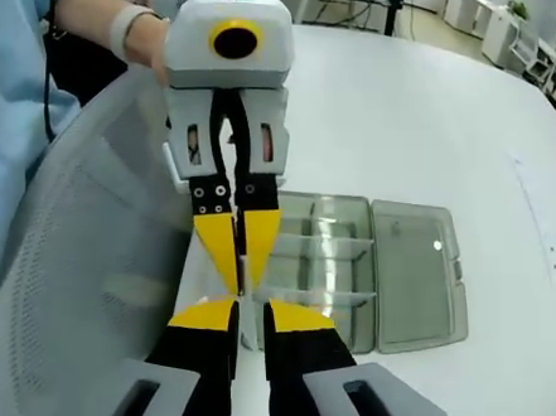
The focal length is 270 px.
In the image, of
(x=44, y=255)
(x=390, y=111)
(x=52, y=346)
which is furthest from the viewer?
(x=390, y=111)

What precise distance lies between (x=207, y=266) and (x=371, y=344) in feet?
0.620

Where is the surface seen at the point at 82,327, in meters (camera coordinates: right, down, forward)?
(-0.189, 0.126, 0.195)

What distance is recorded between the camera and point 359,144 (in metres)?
0.388

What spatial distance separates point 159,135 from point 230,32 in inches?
9.70

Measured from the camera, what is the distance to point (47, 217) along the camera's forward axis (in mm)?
176

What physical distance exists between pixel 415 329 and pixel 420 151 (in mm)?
280

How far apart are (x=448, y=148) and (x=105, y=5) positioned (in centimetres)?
54.9

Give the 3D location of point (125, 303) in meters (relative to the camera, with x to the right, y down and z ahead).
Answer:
(-0.172, 0.115, 0.259)

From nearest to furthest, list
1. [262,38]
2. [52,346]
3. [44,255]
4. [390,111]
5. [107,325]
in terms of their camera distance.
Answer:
1. [262,38]
2. [52,346]
3. [44,255]
4. [107,325]
5. [390,111]

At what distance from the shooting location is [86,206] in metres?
0.228

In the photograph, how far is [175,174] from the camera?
5.60 inches

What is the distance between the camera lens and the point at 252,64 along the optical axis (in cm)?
13.4

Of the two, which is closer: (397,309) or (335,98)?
(397,309)

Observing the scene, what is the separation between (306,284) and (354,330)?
0.074 meters

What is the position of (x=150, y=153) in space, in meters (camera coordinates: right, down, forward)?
(-0.161, -0.068, 0.306)

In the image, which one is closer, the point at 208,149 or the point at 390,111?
the point at 208,149

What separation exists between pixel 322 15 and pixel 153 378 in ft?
9.357

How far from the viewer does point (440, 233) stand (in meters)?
0.279

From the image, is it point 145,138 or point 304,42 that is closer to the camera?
point 145,138

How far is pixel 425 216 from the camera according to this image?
11.47 inches

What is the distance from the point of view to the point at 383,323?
22.6 centimetres

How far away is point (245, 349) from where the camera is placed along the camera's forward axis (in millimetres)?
239
